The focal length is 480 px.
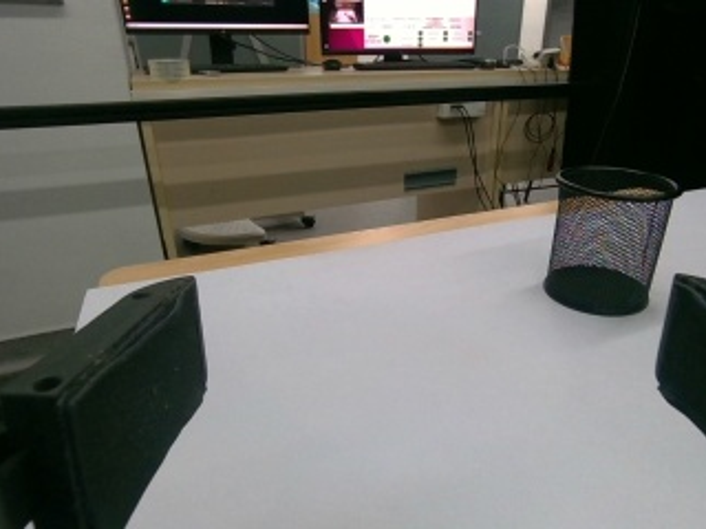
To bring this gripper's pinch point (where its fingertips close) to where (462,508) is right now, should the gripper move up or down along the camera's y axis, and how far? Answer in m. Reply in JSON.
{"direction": "down", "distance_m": 0.104}

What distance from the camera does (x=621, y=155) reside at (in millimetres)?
1462

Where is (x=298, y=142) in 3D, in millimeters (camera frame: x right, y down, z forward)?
(-167, -382, 1504)

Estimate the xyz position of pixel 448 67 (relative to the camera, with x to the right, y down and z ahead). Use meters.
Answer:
(0.349, -0.715, 1.713)

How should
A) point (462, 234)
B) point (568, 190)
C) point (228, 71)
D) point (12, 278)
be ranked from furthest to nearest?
point (228, 71) > point (12, 278) > point (462, 234) > point (568, 190)

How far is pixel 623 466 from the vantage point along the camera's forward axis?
23.2 centimetres

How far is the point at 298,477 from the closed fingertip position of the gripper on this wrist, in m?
0.16

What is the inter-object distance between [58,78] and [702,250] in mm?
1376

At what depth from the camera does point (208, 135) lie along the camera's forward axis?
1404 millimetres

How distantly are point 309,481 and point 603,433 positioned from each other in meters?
0.16

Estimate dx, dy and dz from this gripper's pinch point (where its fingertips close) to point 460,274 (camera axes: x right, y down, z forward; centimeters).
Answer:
(8.4, 0.2, 32.9)

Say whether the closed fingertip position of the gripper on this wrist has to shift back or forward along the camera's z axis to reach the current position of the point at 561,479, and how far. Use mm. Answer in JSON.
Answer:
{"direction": "forward", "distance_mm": 114}

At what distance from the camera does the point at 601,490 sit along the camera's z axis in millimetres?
220

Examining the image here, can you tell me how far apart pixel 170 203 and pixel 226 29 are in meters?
0.68

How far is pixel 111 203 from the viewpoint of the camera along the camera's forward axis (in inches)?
53.10

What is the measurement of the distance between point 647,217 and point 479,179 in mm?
1495

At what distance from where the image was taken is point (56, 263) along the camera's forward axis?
1.36m

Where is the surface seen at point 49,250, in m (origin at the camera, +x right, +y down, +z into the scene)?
(-0.824, -0.039, 1.341)

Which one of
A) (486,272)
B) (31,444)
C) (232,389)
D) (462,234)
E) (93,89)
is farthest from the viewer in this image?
(93,89)

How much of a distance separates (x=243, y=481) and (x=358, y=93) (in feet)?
3.57

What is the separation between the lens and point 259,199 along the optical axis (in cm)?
154.0

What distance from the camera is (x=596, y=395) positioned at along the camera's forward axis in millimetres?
282

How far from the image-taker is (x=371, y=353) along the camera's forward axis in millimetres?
331

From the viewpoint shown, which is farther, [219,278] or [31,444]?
[219,278]

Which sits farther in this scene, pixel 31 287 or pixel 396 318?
pixel 31 287

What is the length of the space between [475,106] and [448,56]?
374 millimetres
